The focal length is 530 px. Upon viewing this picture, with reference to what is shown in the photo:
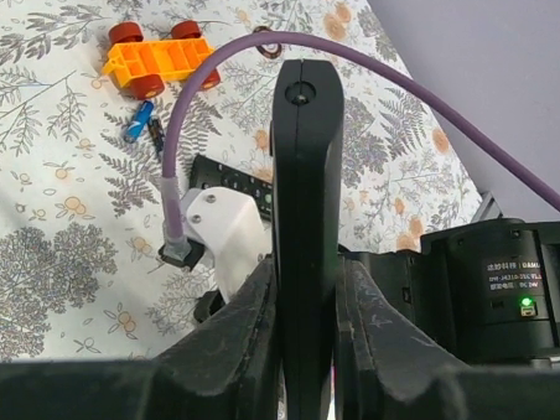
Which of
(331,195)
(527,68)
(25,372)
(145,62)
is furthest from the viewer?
(527,68)

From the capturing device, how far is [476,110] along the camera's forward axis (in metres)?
0.790

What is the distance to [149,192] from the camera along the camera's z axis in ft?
1.520

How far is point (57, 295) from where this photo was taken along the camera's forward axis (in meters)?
0.394

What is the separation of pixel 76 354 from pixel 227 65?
0.320 metres

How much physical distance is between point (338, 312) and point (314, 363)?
21 mm

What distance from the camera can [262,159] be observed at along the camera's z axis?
1.822 feet

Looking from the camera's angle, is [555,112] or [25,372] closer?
[25,372]

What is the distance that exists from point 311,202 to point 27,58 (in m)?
0.405

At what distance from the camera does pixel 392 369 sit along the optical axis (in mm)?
73

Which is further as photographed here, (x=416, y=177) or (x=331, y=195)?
(x=416, y=177)

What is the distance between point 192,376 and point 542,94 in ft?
2.546

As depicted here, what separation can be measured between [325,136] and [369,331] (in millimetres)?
35

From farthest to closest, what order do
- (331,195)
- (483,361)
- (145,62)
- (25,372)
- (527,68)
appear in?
(527,68) > (145,62) > (483,361) > (331,195) > (25,372)

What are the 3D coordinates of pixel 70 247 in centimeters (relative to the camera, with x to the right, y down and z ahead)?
(-15.5, 2.7, 40.8)

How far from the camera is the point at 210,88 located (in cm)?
52.3

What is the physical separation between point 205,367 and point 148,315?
373 mm

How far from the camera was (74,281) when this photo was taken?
0.404 metres

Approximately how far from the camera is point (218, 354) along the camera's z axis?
0.082 meters

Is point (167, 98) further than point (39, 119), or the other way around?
point (167, 98)

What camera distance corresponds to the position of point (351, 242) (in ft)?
1.991

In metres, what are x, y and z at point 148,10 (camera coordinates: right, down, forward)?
(-0.125, -0.190, 0.516)

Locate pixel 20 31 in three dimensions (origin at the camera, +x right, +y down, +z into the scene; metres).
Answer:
(-0.203, -0.140, 0.432)
